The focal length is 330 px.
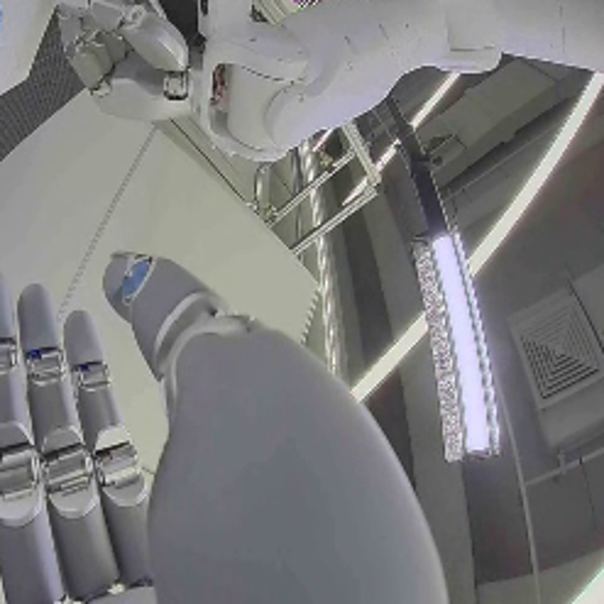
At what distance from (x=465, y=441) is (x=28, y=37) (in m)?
0.81

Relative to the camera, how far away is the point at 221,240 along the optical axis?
4.717 feet

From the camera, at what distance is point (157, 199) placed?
1.32 m

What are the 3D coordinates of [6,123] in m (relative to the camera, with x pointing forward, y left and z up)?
(0.299, 0.352, 0.215)

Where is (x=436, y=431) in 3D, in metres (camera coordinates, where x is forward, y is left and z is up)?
(2.644, -1.145, -0.781)

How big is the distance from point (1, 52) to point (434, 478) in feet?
10.09

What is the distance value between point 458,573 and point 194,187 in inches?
110.98

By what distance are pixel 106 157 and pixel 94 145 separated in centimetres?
7.1

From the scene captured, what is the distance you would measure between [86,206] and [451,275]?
1.30 metres

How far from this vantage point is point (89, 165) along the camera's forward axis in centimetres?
115.1

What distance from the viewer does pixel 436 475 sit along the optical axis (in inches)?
102.24

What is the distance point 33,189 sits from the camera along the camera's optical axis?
3.121ft

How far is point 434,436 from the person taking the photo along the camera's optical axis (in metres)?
2.69

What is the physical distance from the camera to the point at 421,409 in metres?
2.79

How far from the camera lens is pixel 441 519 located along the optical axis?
2.48 m

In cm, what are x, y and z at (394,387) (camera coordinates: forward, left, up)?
(289.9, -82.6, -55.9)

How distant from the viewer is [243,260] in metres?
1.49
